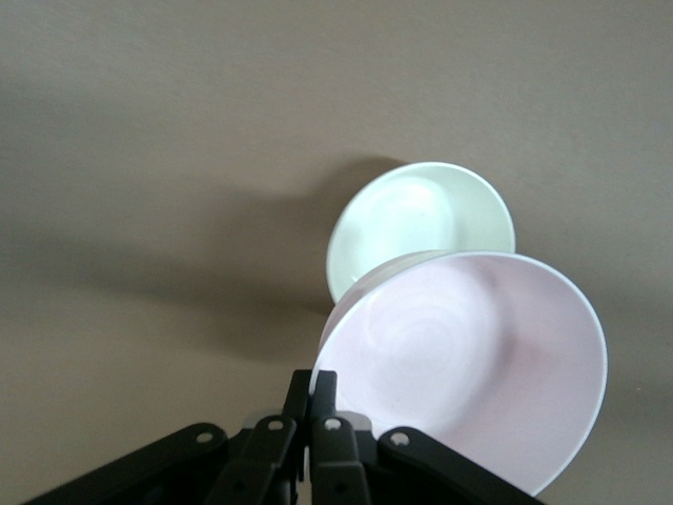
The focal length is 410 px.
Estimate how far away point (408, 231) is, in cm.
26.7
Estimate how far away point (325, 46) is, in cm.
24.1
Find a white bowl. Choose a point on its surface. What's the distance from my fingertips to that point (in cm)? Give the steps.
Where the fingertips would meet: pixel (314, 411), depth ≈ 16.4 cm
White bowl: pixel (426, 205), depth ≈ 26.3 cm
Forward = object depth - fingertip depth = 26.3 - 16.4 = 9.9 cm
Right of the fingertips ≈ 6.6 cm
Down from the fingertips ≈ -9.5 cm
Straight-line distance = √(forward² + right² + down²) = √(9.9² + 6.6² + (-9.5)²) = 15.2 cm
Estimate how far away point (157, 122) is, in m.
0.24
